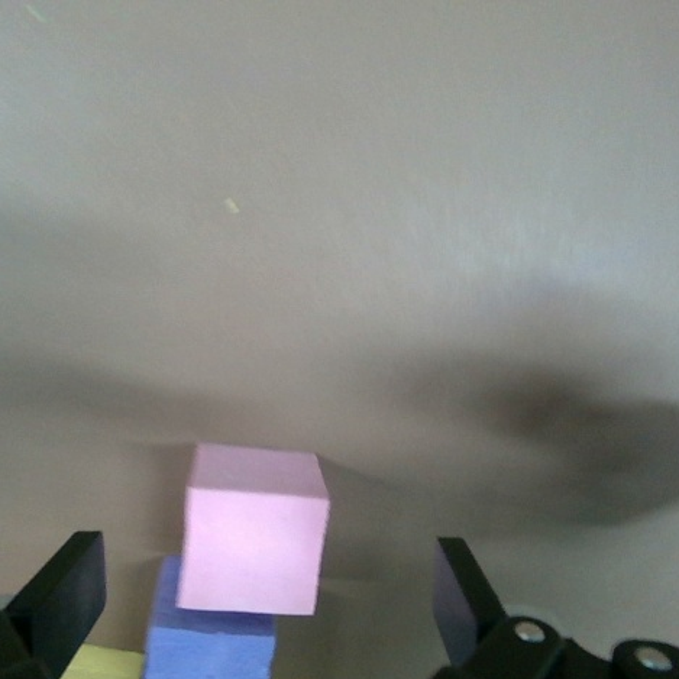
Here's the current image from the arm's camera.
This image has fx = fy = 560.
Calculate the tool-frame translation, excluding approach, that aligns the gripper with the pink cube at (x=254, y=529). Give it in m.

0.013 m left; 0.022 m down

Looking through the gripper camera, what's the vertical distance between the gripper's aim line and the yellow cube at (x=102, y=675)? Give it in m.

0.127 m down

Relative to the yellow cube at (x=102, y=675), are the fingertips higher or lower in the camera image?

higher

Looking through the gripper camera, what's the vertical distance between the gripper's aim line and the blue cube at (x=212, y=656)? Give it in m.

0.088 m down

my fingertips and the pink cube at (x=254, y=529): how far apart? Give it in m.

0.085 m

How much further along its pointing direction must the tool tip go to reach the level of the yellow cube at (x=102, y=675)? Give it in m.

0.131 m

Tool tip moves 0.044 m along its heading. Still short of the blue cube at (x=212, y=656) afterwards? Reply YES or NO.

YES

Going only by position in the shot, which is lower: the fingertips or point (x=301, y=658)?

point (x=301, y=658)

